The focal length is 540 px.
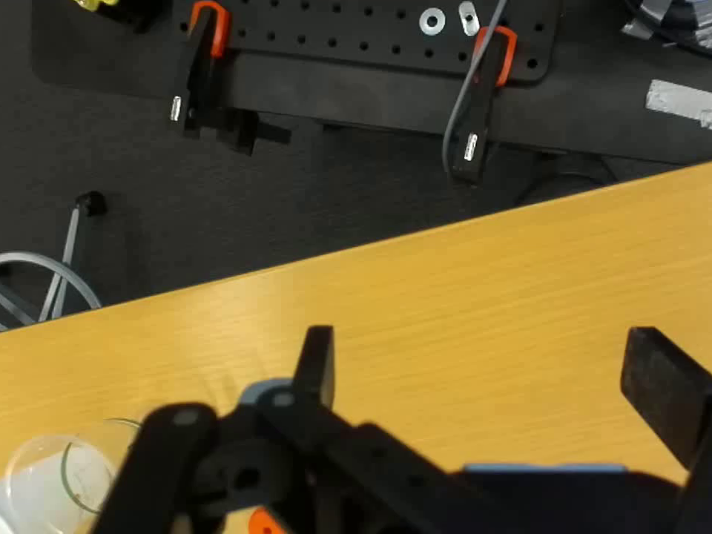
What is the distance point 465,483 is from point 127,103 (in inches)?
66.67

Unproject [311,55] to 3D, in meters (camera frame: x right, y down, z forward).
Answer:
(-0.035, -0.169, 0.438)

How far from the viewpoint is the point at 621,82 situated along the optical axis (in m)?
0.40

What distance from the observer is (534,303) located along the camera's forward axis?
0.38m

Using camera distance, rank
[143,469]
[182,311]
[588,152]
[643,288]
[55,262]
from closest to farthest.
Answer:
[143,469]
[643,288]
[588,152]
[182,311]
[55,262]

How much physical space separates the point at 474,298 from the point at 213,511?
0.31 m

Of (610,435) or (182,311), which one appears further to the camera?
(182,311)

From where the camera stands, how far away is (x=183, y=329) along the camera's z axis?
45.5 cm

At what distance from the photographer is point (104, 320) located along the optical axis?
1.548ft

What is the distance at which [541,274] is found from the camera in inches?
14.93

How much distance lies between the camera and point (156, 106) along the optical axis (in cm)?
154.4

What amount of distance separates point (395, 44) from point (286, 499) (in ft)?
1.25

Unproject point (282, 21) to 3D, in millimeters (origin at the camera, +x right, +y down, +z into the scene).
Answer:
(-58, -196, 438)

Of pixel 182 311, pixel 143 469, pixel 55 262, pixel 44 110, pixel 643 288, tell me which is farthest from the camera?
pixel 44 110

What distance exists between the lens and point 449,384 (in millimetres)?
408

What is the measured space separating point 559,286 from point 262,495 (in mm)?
311

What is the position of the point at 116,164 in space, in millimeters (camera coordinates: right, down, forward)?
(-686, -295, 1598)

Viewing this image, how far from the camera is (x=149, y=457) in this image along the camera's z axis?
0.317ft

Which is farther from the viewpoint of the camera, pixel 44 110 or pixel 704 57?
pixel 44 110

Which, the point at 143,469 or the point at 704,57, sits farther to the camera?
the point at 704,57

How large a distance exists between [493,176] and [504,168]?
33mm

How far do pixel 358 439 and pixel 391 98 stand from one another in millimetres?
379

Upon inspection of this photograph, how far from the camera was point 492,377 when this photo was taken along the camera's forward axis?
0.40 meters
